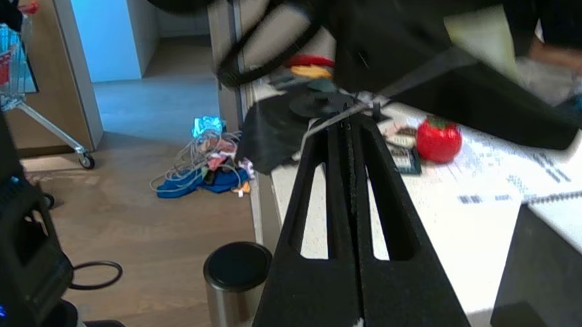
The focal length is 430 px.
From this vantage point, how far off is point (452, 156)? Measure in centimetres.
72.7
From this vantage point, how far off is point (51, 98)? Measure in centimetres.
233.0
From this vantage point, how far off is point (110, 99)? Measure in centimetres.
335.9
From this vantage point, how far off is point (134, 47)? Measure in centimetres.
345.5
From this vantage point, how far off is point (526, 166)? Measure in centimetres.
70.7
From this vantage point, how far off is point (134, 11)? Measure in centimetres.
349.9
